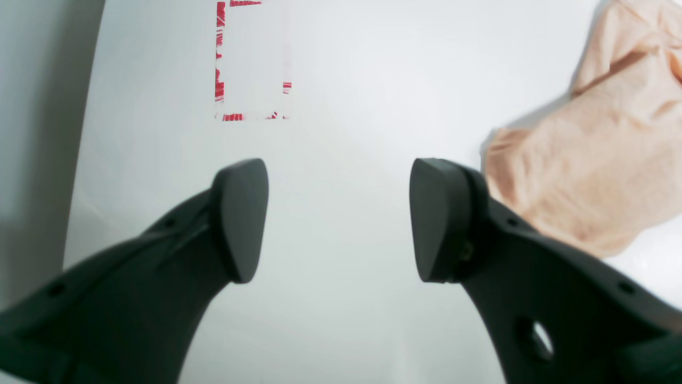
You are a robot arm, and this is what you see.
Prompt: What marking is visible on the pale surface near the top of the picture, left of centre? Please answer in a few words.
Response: A broken red rectangular outline

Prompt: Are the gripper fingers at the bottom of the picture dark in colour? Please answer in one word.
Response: Yes

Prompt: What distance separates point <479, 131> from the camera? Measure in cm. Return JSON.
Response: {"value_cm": 29.5}

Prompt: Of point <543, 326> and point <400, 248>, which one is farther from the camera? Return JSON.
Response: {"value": "point <400, 248>"}

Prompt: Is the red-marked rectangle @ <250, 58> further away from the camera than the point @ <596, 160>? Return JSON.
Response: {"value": true}

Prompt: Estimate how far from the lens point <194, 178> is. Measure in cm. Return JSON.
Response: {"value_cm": 29.6}

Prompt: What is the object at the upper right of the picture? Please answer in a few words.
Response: A crumpled peach-coloured cloth

